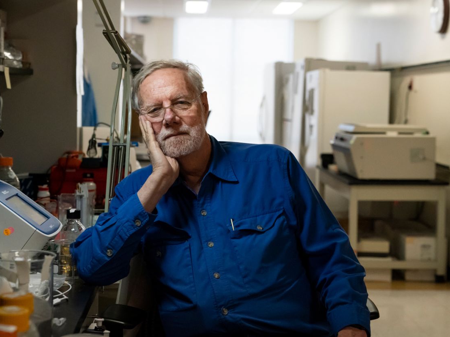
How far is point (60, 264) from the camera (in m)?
1.67
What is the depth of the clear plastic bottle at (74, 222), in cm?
176.0
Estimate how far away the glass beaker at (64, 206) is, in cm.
227.0
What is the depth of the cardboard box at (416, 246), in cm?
413.3
